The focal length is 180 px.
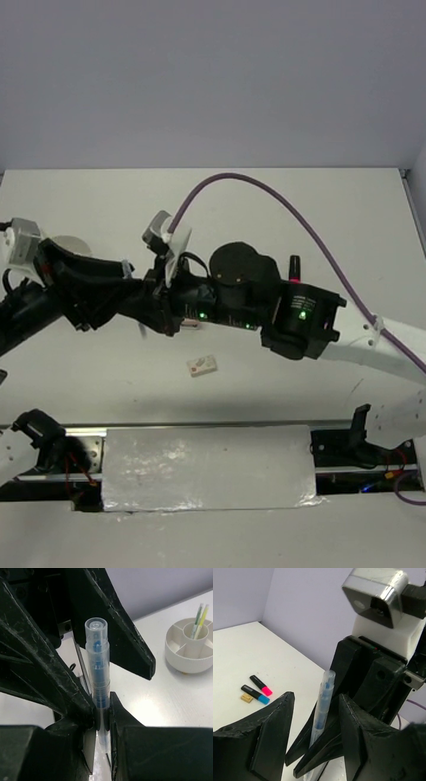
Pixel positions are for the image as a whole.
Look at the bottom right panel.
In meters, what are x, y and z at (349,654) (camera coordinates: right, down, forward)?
(0.026, -0.017, 0.154)

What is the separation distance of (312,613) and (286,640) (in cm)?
23.6

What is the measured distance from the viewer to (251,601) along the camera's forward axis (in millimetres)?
881

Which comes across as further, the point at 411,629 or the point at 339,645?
the point at 339,645

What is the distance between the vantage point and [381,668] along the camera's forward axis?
13.7 cm

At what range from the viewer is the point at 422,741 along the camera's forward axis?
0.106ft

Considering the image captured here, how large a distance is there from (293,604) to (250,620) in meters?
0.255

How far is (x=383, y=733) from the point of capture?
2.61 inches

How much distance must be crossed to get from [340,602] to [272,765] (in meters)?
0.784

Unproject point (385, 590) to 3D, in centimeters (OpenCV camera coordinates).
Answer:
(4.1, -5.3, 11.2)

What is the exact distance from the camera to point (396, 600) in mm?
115

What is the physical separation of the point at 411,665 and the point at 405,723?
2.489 feet

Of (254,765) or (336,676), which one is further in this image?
(336,676)

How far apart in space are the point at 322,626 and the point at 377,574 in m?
0.768

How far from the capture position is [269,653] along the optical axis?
2.741 feet

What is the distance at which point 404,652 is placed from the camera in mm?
142

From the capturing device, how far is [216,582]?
673 millimetres

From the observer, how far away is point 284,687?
2.362ft

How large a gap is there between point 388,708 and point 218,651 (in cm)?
73.0

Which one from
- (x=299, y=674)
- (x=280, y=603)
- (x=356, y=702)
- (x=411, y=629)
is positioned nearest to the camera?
(x=411, y=629)

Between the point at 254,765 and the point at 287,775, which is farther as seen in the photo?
the point at 287,775

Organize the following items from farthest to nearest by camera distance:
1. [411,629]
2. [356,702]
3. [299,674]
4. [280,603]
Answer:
1. [280,603]
2. [299,674]
3. [356,702]
4. [411,629]

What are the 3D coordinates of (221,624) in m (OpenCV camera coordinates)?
(-0.442, -0.225, 0.818)
